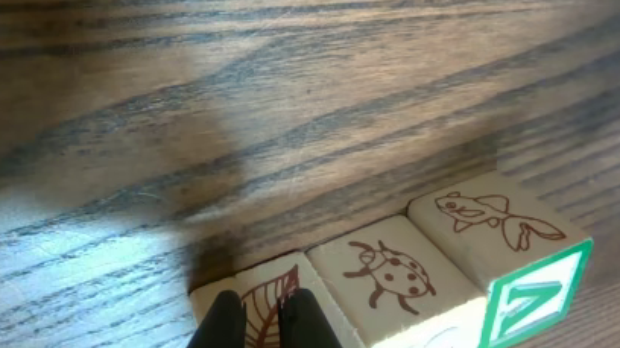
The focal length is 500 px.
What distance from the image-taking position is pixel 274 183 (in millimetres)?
108

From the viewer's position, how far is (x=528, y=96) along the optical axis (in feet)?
0.432

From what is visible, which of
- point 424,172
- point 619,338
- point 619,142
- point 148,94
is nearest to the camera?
point 148,94

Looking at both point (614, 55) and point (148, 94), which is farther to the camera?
point (614, 55)

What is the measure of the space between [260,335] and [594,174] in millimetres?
123

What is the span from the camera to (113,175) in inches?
3.52

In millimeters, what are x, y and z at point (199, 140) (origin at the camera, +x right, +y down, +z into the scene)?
(-22, -6, 94)

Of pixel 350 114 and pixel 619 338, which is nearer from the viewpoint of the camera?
pixel 350 114

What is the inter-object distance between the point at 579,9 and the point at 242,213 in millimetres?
94

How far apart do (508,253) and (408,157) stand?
3.1 cm

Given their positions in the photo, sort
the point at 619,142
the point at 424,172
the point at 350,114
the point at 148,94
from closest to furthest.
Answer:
the point at 148,94
the point at 350,114
the point at 424,172
the point at 619,142

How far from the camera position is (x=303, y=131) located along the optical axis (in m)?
0.104

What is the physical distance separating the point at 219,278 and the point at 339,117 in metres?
0.047

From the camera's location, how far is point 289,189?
0.365ft

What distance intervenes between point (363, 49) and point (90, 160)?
2.26 inches

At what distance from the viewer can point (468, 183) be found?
13.8cm

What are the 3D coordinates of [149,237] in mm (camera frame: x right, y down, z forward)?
(-33, 13, 101)

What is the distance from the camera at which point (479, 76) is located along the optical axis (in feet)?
0.393

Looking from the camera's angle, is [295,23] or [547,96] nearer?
[295,23]

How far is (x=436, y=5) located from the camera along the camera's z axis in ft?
0.337

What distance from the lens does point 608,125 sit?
0.510 ft

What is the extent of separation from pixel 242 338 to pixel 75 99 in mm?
50

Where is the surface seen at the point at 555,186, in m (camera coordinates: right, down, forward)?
(0.075, 0.003, 0.160)
